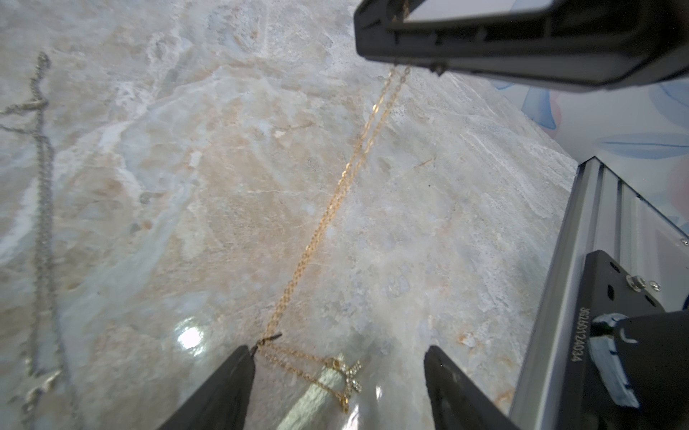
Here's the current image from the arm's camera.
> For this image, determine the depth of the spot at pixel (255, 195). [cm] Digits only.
13.5
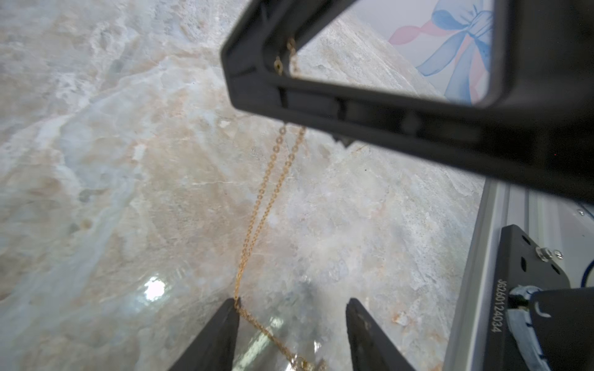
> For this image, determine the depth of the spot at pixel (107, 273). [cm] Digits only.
8.9
